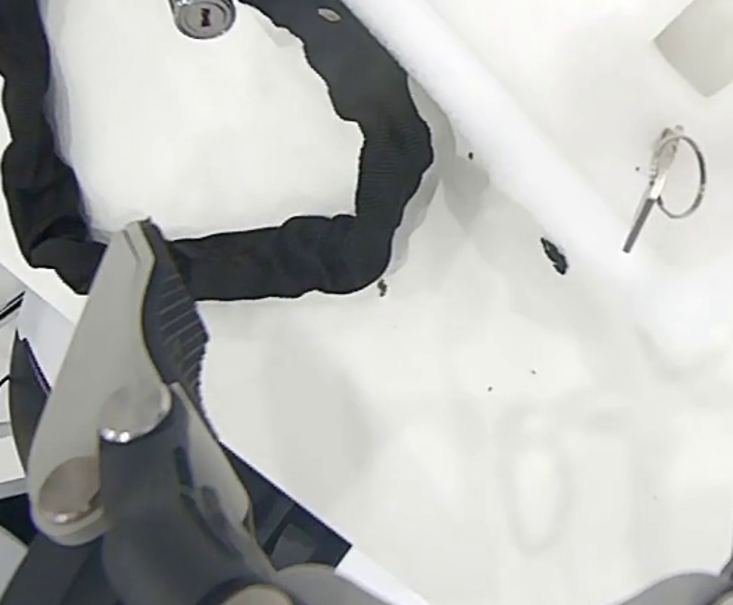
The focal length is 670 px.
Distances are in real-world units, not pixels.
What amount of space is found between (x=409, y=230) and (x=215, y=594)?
197mm

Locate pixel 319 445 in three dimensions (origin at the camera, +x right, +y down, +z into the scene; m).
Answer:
(-0.021, 0.064, 0.330)

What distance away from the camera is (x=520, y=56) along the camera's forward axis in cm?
17.4

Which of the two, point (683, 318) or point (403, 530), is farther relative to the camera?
point (403, 530)

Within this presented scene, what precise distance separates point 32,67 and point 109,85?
0.109 feet

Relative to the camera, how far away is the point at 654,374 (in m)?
0.235

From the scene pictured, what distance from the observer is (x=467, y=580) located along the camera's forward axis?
0.320 metres

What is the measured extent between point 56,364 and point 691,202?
2.407 feet

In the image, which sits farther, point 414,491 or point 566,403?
point 414,491

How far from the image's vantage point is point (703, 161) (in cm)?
16.1

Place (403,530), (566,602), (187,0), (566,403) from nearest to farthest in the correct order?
1. (187,0)
2. (566,403)
3. (566,602)
4. (403,530)

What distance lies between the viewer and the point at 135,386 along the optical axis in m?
0.102

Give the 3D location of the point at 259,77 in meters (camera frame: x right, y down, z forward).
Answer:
(-0.043, -0.086, 0.263)

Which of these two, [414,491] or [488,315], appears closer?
[488,315]

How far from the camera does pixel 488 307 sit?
0.257m

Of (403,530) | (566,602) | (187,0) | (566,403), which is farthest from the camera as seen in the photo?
(403,530)

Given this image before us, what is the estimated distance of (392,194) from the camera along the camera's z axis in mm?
225

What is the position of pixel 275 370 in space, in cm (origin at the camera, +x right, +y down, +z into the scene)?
(-4.0, 2.9, 32.3)

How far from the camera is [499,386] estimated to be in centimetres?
27.0

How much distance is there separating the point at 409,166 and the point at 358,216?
0.025m

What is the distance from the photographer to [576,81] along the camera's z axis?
16.9 centimetres

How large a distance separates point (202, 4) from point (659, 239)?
164 mm

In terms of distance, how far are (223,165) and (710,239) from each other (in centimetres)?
19.8
